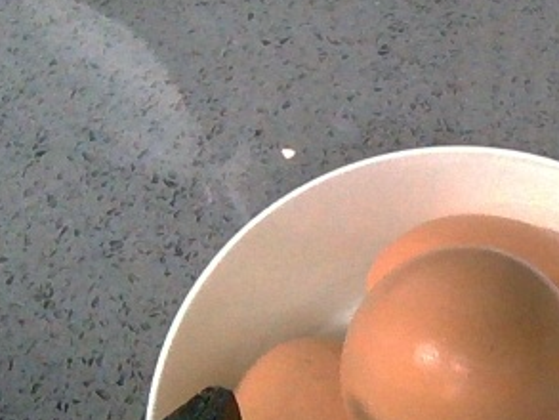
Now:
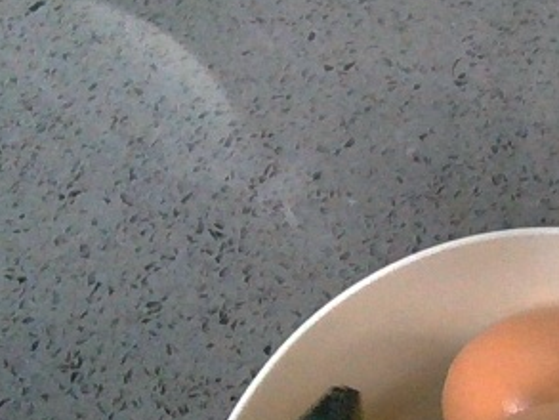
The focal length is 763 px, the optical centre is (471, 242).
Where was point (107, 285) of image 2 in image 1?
[73, 228]
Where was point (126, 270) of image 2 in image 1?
[90, 215]
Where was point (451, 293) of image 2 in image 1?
[368, 201]
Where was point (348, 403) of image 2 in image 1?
on the gripper
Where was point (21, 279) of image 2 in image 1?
out of view
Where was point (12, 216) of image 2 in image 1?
out of view
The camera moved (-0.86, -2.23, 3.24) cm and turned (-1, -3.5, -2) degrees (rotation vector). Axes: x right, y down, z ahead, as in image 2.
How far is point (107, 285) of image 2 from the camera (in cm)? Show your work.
In image 1: (73, 228)
Lens distortion: small
Corrected for the turn = (73, 228) rotated by (1, 3.5, 2) degrees = (131, 203)
Shift in y = 203 - 285 = -82 px
Pixels from centre = 203 - 242 = -39 px
Depth = (focal length × move down - pixels from centre × move ahead) / shift = (763 × (-2.23) - (-39) × 3.24) / (-82) = (-1701.49 - (-126.36)) / (-82) = -1575.13 / (-82) = 19.2 cm
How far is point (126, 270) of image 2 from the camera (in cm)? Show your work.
In image 1: (90, 215)
Lens distortion: small
Corrected for the turn = (90, 215) rotated by (1, 3.5, 2) degrees = (148, 190)
Shift in y = 190 - 270 = -80 px
Pixels from centre = 190 - 242 = -52 px
Depth = (focal length × move down - pixels from centre × move ahead) / shift = (763 × (-2.23) - (-52) × 3.24) / (-80) = (-1701.49 - (-168.48)) / (-80) = -1533.01 / (-80) = 19.2 cm
